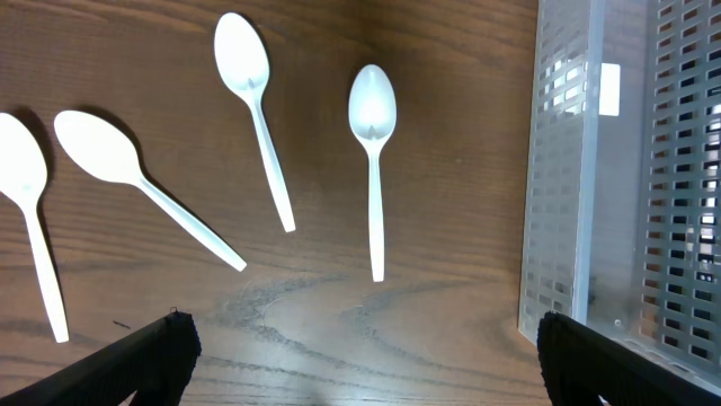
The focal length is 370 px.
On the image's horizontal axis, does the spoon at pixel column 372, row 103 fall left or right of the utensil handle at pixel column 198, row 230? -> Right
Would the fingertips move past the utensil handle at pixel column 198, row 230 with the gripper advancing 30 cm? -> Yes
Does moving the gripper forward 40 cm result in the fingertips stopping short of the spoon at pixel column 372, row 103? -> No
